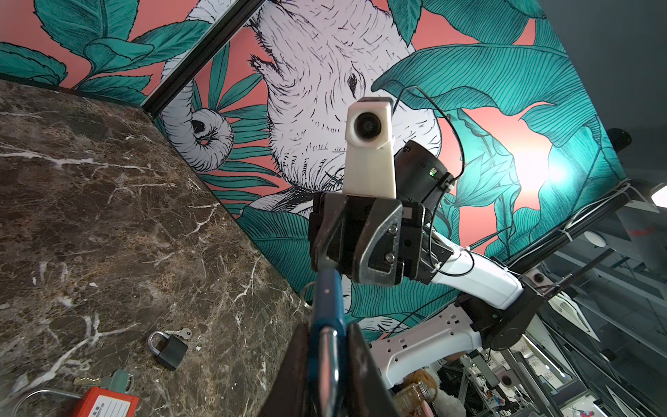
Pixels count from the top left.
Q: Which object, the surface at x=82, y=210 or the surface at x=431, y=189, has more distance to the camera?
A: surface at x=82, y=210
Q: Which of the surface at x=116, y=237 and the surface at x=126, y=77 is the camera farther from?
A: surface at x=126, y=77
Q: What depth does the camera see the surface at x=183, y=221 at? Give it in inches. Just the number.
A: 19.0
